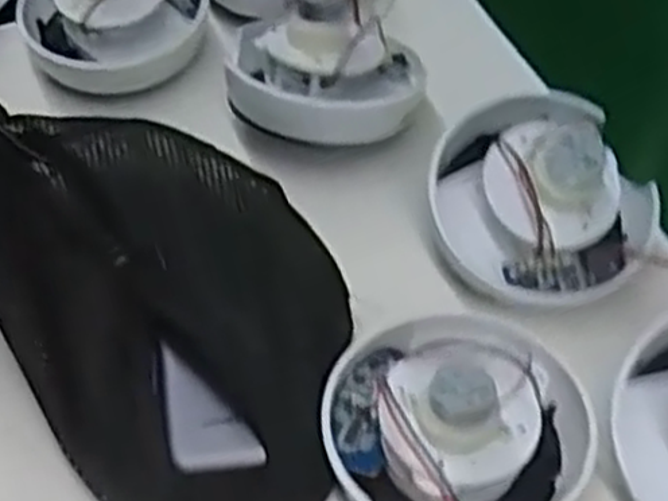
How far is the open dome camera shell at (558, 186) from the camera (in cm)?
48.1
